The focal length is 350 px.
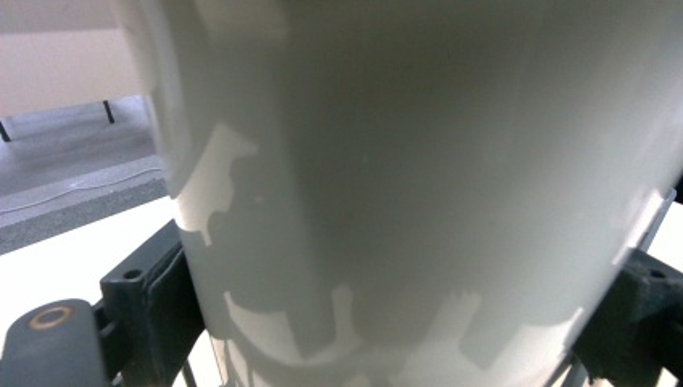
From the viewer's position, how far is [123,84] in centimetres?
131.5

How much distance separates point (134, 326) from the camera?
6.3cm

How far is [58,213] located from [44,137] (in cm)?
66.7

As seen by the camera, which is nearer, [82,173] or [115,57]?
[115,57]

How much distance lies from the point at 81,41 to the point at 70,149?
2.138ft

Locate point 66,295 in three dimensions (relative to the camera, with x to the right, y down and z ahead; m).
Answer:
(-0.171, 0.063, 0.215)

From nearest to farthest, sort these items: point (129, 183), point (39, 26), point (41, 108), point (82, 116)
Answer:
point (39, 26), point (41, 108), point (129, 183), point (82, 116)

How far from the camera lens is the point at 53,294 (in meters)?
0.22

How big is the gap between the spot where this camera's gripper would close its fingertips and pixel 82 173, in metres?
1.72

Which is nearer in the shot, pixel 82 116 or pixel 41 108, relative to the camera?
pixel 41 108

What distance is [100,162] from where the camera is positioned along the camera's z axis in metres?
1.53

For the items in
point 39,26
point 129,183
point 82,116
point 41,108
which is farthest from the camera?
point 82,116

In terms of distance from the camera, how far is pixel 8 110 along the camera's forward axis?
1.13m

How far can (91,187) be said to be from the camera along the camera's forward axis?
4.505 ft

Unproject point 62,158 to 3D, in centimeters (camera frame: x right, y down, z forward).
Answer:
(-122.3, -15.3, 151.6)

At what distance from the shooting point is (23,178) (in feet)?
4.54

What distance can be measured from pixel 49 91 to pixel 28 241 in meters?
0.50

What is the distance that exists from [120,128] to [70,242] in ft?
6.00

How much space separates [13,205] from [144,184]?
16.57 inches

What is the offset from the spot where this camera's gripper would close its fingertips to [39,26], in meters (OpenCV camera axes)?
(-0.930, -0.517, 0.946)

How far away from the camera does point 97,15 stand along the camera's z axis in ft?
3.72

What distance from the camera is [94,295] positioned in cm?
21.7

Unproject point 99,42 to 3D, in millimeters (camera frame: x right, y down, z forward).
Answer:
(-827, -515, 1181)

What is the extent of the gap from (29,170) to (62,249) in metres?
1.61
